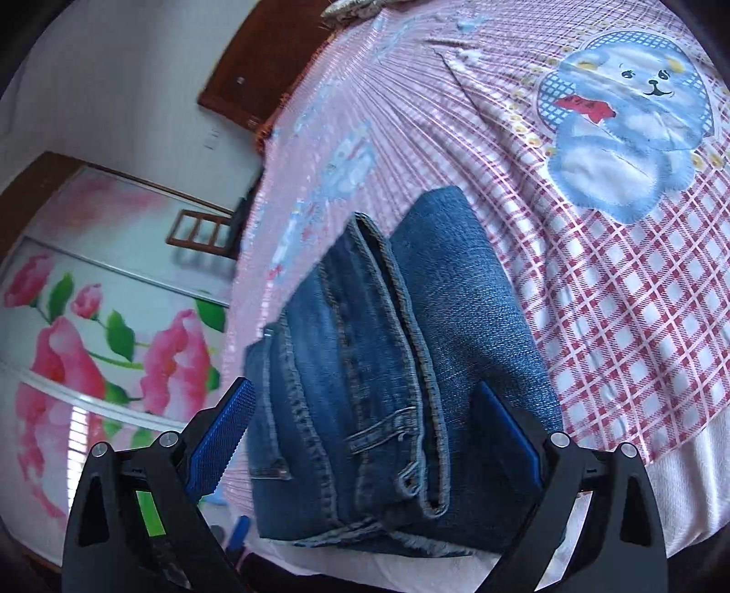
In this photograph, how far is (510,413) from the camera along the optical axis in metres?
0.079

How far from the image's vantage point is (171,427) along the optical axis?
1021 mm

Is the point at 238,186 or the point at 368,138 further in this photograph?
the point at 238,186

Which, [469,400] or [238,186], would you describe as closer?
[469,400]

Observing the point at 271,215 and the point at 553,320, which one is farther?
the point at 271,215

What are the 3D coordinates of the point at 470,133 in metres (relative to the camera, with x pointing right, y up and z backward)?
(0.078, 0.128, -0.172)

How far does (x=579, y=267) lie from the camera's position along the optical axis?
0.096 metres

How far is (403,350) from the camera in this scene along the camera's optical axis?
0.122 metres

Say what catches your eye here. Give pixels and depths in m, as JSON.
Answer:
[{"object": "folded jeans", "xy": [393, 365], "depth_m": 0.125}]

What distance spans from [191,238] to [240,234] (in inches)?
13.84

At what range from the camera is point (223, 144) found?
5.148ft

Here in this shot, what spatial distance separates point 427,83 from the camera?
0.243 m

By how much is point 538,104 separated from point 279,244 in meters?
0.438

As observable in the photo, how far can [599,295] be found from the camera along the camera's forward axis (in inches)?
3.40

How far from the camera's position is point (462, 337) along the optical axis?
0.358ft

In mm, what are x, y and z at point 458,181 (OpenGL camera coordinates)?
(63, 85, -172)

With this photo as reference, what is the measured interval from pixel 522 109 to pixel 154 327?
1.689 metres

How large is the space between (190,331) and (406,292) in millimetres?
1605
